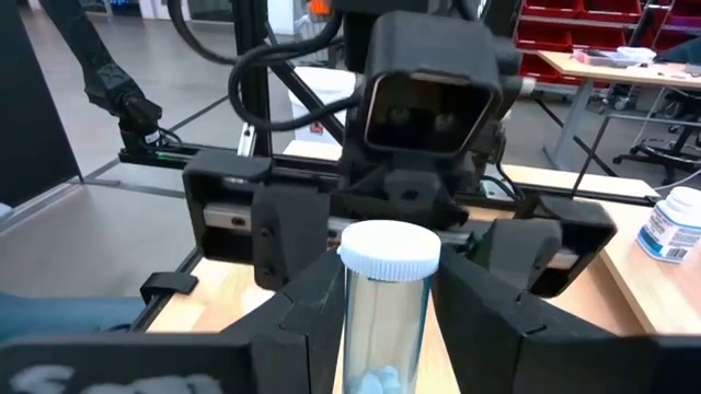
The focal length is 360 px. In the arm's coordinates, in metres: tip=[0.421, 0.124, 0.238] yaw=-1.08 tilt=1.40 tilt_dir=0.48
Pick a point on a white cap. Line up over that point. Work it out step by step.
White cap: pixel (390, 252)
Going straight down, the gripper lands at: (386, 258)
Offset right in the picture ≈ -0.001 m
Offset up in the picture ≈ -0.017 m
Picture right, in the arm's axes = (cos(yaw), sin(yaw)) = (cos(-1.08), sin(-1.08)) = (0.471, -0.882)
Picture up, in the arm's axes = (-sin(yaw), cos(yaw)) = (0.882, 0.471)
Move = offset right × picture right + offset up × picture up = -0.001 × (0.471, -0.882) + (-0.017) × (0.882, 0.471) = (-0.015, -0.007) m
Target = tip + move = (0.421, 0.124) + (-0.015, -0.007) = (0.406, 0.117) m
Length of the move = √((-0.015)² + (-0.007)²) = 0.017 m
Lined up before the move (within 0.02 m)? 0.017 < 0.02, so yes
